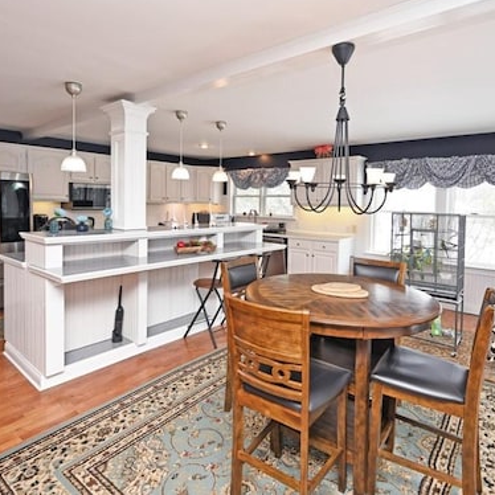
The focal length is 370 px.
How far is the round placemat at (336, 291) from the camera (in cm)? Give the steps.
Edges: (311, 287), (368, 292)
True size ≈ 36.2 cm
Size in pixels = sqrt((368 - 311)^2 + (292 - 287)^2) = 57 px
Depth = focal length * true size / size in pixels = 370 * 36.2 / 57 = 235.0 cm
